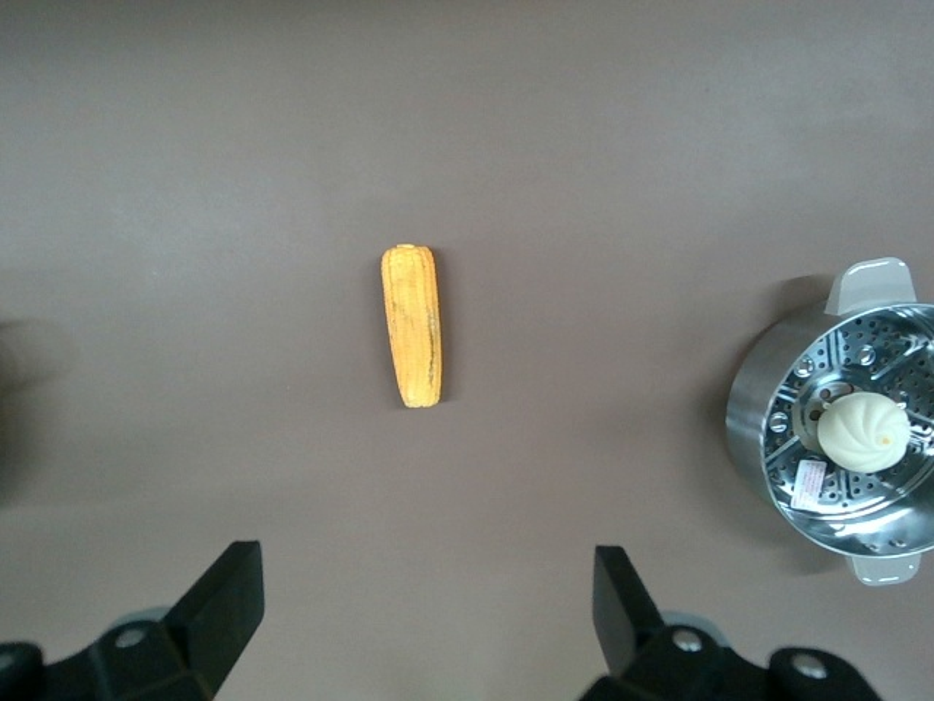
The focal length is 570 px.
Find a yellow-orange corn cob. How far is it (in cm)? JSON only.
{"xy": [415, 324], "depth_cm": 52.6}
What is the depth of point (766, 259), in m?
0.553
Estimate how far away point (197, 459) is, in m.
0.596
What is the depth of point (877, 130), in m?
0.529
